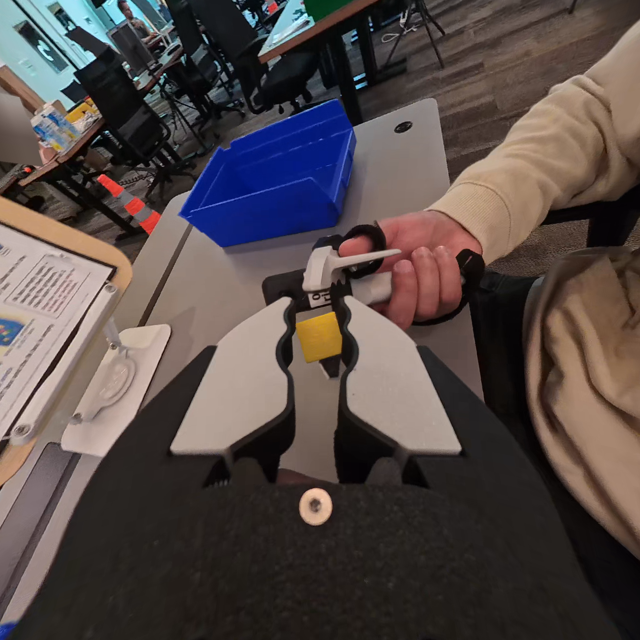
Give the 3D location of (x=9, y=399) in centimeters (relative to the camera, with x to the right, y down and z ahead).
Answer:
(-35.0, 8.9, 30.3)

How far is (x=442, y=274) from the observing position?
0.706 ft

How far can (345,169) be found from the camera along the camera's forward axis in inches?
18.09

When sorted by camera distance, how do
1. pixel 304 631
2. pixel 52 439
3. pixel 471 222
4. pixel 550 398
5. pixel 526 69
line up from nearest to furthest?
pixel 304 631
pixel 471 222
pixel 550 398
pixel 52 439
pixel 526 69

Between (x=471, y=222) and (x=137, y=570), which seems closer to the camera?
(x=137, y=570)

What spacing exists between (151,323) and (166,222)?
0.37m

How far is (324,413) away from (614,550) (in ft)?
0.98

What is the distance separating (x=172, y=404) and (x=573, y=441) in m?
0.38

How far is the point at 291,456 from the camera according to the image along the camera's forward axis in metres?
0.30

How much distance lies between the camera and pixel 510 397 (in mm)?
360

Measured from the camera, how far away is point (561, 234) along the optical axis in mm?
1041

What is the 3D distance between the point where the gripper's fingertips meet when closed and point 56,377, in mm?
368

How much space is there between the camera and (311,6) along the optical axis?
3.936 ft

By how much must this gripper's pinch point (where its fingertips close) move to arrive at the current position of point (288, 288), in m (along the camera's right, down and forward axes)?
(-0.032, -0.024, 0.142)

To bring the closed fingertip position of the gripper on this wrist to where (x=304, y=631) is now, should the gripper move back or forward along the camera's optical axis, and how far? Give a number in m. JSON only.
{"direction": "back", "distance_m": 0.107}

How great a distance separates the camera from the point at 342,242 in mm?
210

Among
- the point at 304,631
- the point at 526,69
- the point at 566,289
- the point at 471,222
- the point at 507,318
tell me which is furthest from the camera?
the point at 526,69

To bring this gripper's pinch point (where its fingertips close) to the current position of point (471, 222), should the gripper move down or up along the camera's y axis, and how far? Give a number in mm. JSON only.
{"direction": "up", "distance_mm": 78}

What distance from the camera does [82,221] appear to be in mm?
3760

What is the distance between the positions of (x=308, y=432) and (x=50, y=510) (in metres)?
0.43

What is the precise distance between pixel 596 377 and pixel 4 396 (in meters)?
0.64

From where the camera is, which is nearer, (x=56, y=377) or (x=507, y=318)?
(x=56, y=377)

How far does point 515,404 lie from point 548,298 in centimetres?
15.0

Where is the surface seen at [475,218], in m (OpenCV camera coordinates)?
(0.140, -0.091, 0.241)

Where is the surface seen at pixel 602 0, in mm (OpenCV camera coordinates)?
(1711, -1935, 1625)

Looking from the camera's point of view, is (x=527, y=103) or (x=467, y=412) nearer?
(x=467, y=412)

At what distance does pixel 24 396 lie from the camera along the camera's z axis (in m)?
0.31
